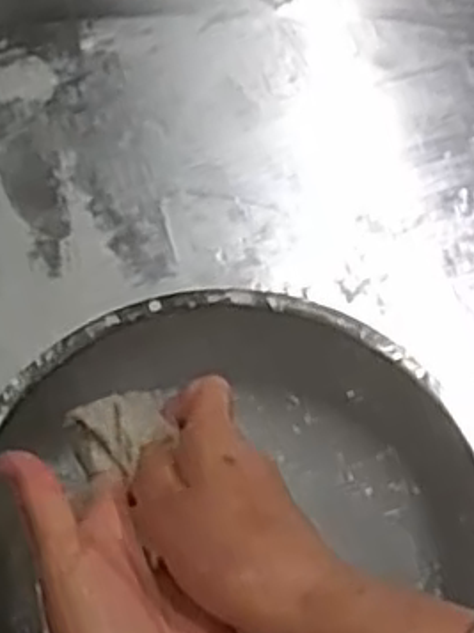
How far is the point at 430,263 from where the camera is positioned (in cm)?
71.2

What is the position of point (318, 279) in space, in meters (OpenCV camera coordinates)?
(0.054, -0.025, 0.709)

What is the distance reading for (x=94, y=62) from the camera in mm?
772

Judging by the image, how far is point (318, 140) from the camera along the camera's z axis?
75.5 centimetres

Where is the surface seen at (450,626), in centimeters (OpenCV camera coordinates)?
(7.6, 11.1, 37.8)

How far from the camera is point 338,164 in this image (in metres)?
0.748

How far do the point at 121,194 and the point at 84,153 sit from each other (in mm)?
44

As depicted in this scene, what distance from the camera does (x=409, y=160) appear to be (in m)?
0.747

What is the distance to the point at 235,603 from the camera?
40.3cm

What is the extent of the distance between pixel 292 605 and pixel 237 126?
44.0 centimetres

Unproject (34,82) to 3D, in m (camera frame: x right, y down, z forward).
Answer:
(-0.148, -0.171, 0.766)

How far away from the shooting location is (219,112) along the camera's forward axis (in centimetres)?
76.2

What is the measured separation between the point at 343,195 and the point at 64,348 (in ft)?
0.828

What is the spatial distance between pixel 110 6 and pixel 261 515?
49.3 cm

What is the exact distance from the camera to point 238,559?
0.405 metres

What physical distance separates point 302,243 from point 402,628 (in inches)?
14.83

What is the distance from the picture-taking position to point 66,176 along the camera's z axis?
2.422 ft

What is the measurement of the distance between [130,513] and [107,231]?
11.93 inches
